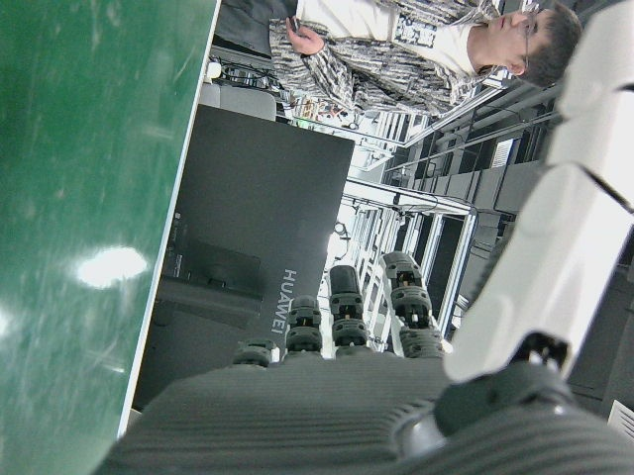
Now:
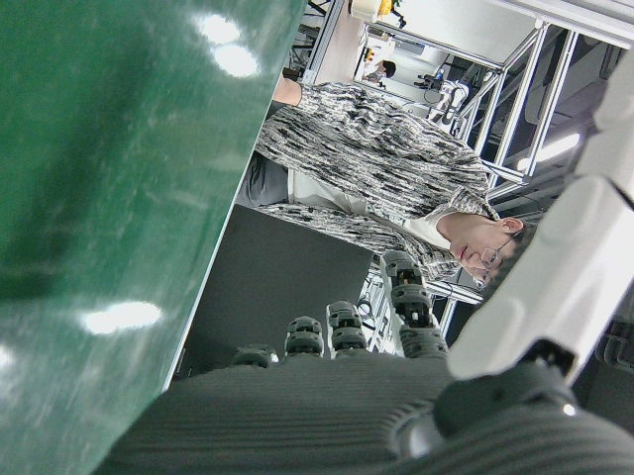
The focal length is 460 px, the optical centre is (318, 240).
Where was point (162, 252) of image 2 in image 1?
[145, 63]
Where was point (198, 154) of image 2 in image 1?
out of view
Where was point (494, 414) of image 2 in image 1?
on the gripper
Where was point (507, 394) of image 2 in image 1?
on the gripper
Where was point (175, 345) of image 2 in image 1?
[170, 190]
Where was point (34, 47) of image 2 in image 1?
out of view
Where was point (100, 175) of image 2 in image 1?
out of view
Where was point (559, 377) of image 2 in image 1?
on the gripper
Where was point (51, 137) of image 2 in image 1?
out of view
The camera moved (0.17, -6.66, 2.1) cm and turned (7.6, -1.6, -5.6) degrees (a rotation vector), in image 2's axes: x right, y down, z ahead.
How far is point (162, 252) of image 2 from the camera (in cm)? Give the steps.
In image 1: (145, 63)
Lens distortion: small
With the camera's turn undone = (145, 63) rotated by (-7.6, 1.6, 5.6) degrees = (181, 117)
Parallax in y = 117 - 252 = -135 px
Pixels from centre = 117 - 240 = -123 px
Depth = (focal length · move down - pixels from centre · move ahead) / parallax = (460 · (-6.66) - (-123) · 2.1) / (-135) = (-3063.6 - (-258.3)) / (-135) = -2805.3 / (-135) = 20.8 cm
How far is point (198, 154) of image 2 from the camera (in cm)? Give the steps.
In image 1: out of view, so can't triangulate
Depth by eye ≈ 20.7 cm
